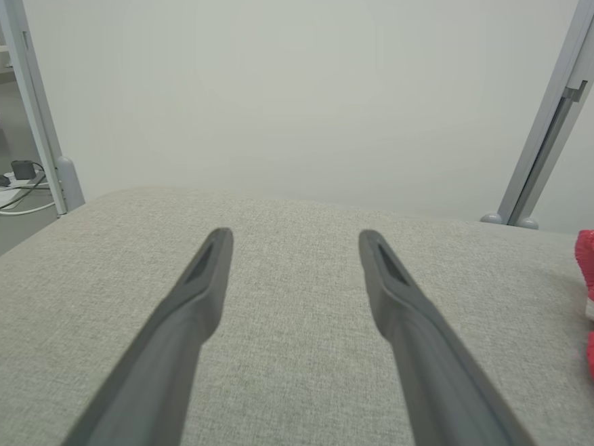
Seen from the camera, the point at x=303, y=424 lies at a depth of 176 mm.
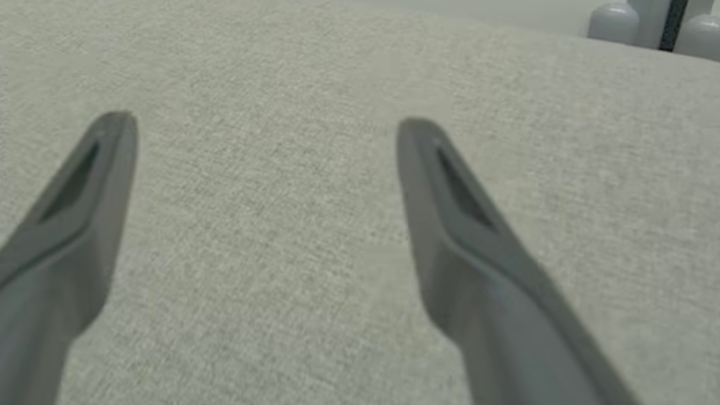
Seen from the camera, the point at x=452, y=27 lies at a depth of 350 mm.
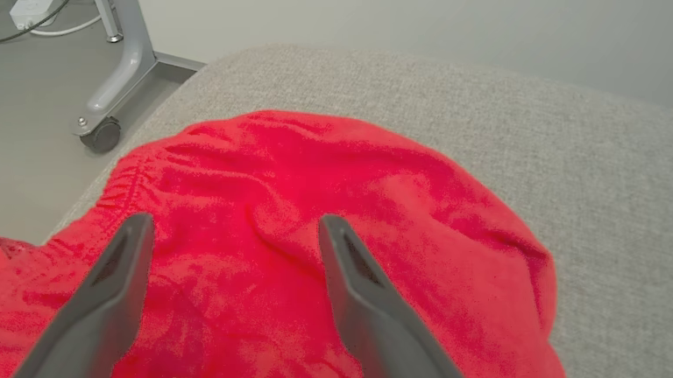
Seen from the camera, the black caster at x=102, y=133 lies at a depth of 699 mm.
